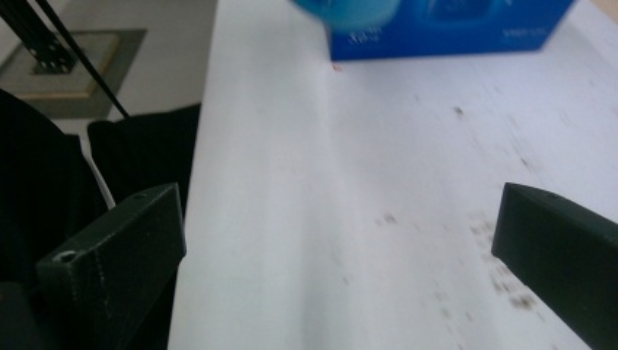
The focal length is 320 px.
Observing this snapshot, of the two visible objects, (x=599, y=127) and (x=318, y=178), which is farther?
(x=599, y=127)

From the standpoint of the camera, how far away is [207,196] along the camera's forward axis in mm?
267

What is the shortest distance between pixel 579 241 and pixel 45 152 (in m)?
0.441

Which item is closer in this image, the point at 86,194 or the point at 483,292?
the point at 483,292

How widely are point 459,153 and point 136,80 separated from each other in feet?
4.972

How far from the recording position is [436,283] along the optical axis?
22.2 cm

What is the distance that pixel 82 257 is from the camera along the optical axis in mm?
56

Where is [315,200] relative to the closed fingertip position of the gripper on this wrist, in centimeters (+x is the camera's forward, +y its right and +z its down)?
(14.9, -0.3, 1.5)

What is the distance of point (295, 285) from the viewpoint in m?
0.224

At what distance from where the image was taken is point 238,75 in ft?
1.160

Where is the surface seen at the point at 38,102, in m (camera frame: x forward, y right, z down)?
(1.331, -1.143, -0.304)

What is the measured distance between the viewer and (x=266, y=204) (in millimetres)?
261

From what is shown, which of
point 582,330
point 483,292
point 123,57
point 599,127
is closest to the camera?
point 582,330

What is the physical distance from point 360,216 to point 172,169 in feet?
0.907

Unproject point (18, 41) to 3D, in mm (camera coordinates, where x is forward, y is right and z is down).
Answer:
(1571, -1445, -662)

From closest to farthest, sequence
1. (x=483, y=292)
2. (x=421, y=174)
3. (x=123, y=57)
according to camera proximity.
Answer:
1. (x=483, y=292)
2. (x=421, y=174)
3. (x=123, y=57)

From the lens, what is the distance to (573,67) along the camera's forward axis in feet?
1.141

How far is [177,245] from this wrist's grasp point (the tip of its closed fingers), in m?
0.053

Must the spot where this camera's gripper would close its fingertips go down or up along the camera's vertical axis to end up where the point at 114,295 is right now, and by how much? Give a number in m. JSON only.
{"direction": "down", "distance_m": 0.018}

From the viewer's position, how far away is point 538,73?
0.343m

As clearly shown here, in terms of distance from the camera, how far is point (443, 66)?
1.160 feet

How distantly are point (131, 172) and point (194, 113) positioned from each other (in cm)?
12.2

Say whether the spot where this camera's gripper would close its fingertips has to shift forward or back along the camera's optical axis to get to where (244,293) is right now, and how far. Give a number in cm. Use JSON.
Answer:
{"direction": "forward", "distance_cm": 10.9}

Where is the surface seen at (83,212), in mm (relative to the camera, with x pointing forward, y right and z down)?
(335, -239, 40)

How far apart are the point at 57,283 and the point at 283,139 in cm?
25.2

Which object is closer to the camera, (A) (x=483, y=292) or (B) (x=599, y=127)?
(A) (x=483, y=292)
